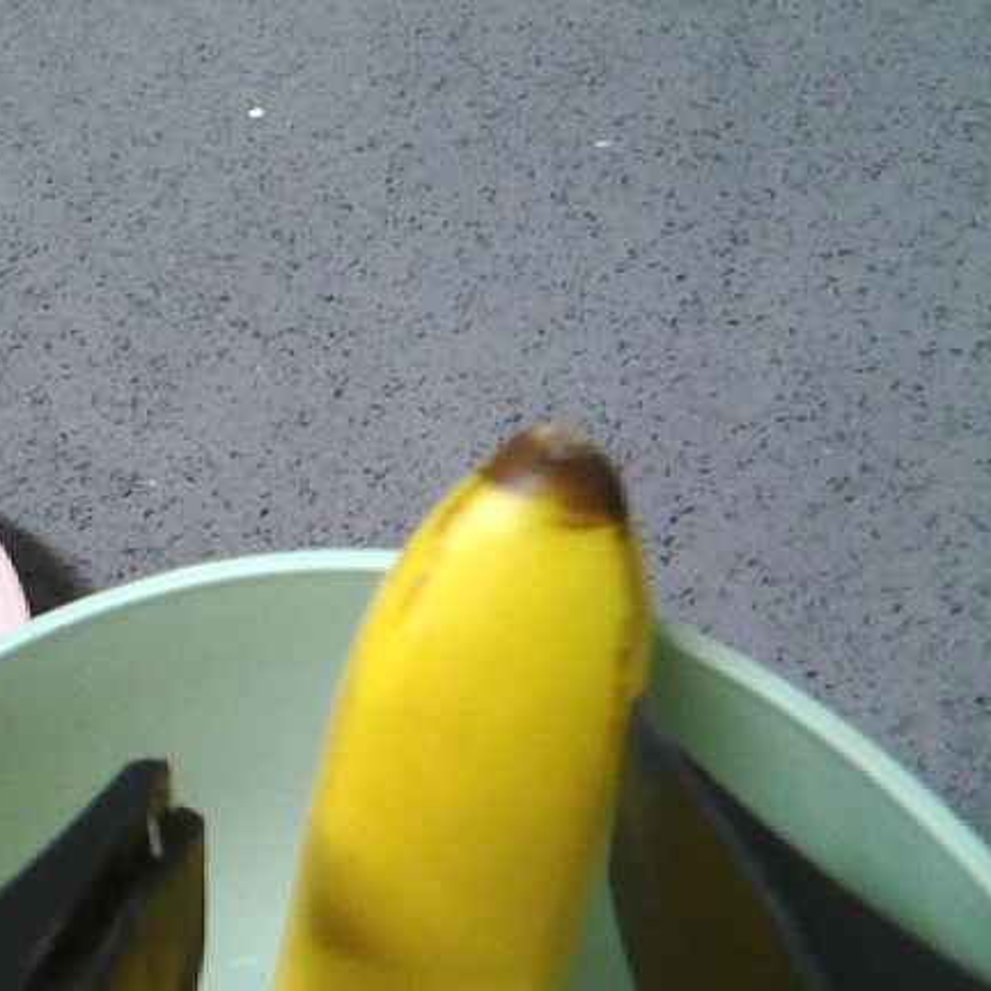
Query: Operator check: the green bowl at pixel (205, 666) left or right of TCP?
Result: left
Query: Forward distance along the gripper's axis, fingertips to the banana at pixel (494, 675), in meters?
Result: 0.017 m
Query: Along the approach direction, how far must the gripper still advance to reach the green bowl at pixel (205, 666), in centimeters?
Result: 6.2 cm
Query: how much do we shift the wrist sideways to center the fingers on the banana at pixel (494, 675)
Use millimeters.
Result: 10 mm to the right
